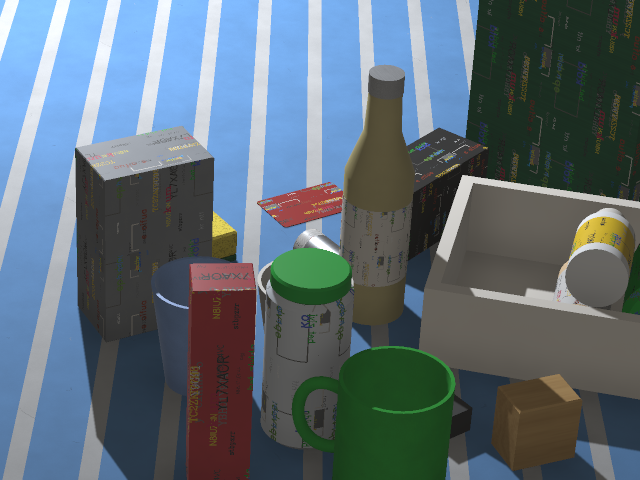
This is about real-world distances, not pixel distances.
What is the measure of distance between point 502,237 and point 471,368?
189 millimetres

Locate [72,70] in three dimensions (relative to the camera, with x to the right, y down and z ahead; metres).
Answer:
(-0.265, -0.182, 2.119)

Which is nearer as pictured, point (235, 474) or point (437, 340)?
point (235, 474)

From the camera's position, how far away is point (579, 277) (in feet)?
5.389

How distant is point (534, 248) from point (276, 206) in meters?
0.253

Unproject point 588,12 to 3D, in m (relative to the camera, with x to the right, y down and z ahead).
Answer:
(0.240, -0.203, 1.767)

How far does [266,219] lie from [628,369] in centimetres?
40.5

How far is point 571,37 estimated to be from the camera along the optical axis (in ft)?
5.874

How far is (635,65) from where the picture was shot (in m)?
1.751

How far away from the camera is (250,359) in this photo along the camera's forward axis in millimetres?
1453

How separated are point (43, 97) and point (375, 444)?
2.434ft

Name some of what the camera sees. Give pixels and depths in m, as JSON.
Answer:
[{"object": "bottle", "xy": [601, 258], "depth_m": 1.632}, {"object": "jar", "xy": [305, 340], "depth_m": 1.510}]

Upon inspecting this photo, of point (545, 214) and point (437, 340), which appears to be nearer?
point (437, 340)

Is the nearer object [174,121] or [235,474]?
[235,474]

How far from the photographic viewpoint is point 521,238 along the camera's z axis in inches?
71.58

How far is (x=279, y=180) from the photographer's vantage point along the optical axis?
1.938 meters

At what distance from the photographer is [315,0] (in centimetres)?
230.3

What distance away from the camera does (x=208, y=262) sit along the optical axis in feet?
5.354
